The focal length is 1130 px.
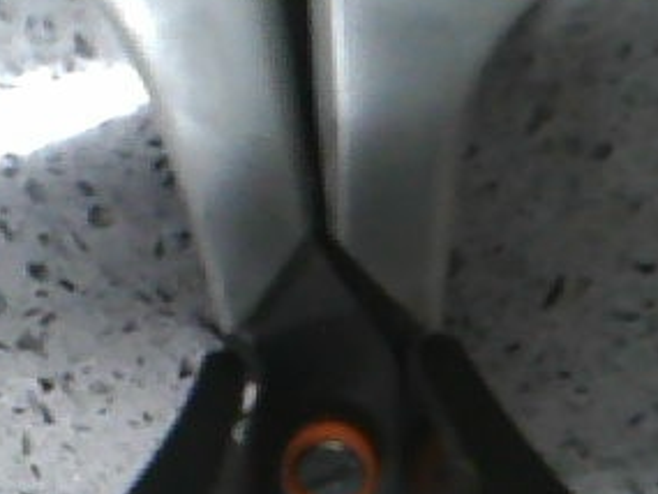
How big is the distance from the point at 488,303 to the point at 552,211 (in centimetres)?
1.3

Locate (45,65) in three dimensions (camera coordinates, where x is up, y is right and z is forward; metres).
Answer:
(0.019, -0.031, 0.120)

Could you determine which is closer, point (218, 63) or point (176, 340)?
point (218, 63)

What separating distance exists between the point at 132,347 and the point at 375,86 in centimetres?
4.4

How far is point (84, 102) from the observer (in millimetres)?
121

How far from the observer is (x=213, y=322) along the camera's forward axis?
0.427ft

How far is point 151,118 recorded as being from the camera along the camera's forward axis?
122 millimetres

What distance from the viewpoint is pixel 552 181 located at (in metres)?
0.124

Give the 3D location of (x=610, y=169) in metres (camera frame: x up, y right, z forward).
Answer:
(0.008, 0.031, 0.124)

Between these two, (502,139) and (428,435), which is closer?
(428,435)

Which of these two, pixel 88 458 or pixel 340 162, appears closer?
pixel 340 162

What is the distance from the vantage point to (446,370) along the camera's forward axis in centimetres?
10.9

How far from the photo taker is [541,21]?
118 mm

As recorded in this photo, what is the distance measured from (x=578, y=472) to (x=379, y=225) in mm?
42

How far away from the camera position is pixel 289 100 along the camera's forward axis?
0.112 m

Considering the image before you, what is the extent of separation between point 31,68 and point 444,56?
45 mm

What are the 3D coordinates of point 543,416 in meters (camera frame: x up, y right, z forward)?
(-0.019, 0.025, 0.134)

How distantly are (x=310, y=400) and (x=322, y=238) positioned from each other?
0.017 meters

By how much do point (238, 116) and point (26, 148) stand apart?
2.6 cm

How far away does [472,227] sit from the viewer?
0.413ft

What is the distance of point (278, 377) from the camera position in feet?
0.389
